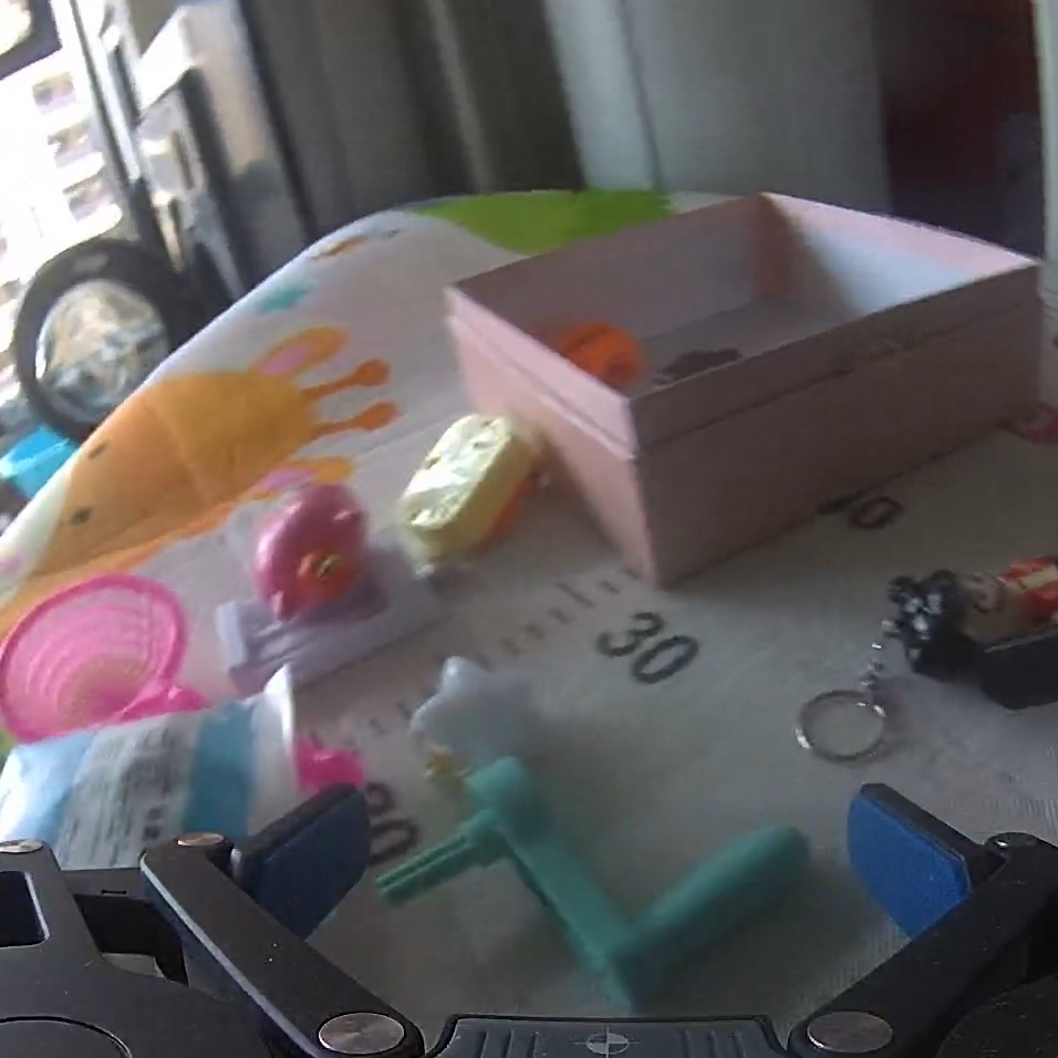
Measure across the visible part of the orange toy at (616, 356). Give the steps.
Real size ≈ 4.5 cm
Opposite edges: (567, 328), (644, 373)
Size in pixels = √((644 - 567)² + (373 - 328)²) = 89 px
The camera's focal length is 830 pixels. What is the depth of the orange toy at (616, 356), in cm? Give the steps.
Depth = focal length × real size / size in pixels = 830 × 4.5 / 89 = 42.0 cm
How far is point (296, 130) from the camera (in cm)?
76.8
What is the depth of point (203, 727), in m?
0.20
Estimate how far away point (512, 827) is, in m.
0.19
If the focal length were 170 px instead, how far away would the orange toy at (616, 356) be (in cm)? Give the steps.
Depth = focal length × real size / size in pixels = 170 × 4.5 / 89 = 8.6 cm
